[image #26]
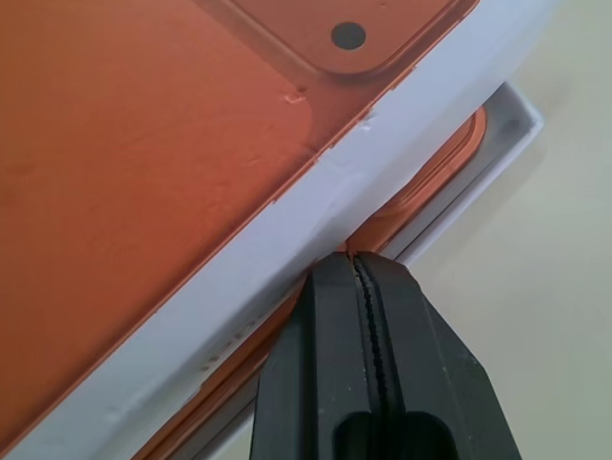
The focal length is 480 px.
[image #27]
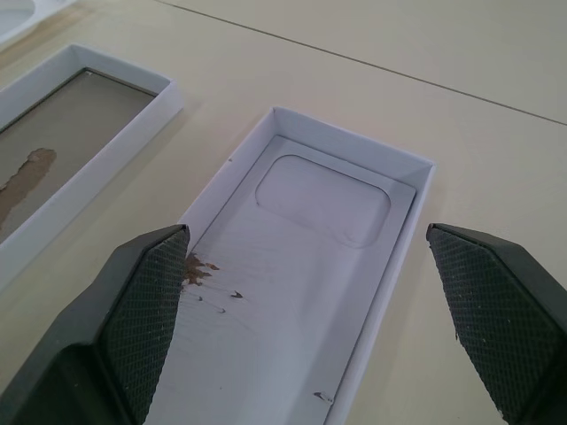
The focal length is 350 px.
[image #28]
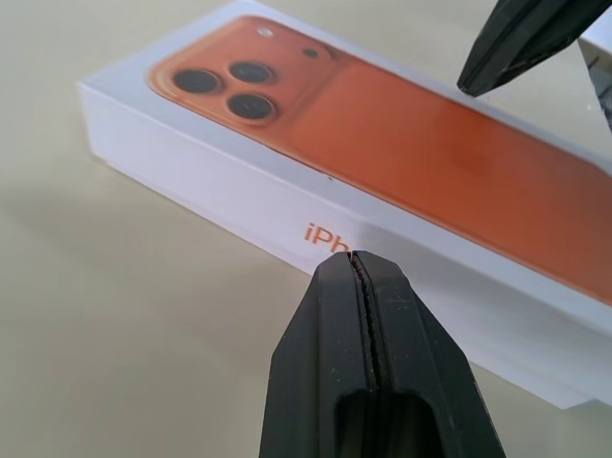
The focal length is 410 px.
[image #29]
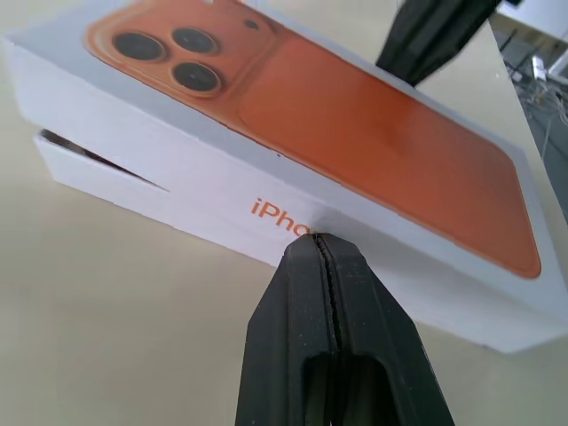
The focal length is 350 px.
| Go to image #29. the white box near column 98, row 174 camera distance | 11 centimetres. |
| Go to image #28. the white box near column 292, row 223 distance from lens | 12 centimetres. |
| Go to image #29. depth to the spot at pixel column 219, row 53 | 11 centimetres. |
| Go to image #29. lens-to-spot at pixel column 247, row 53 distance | 12 centimetres. |
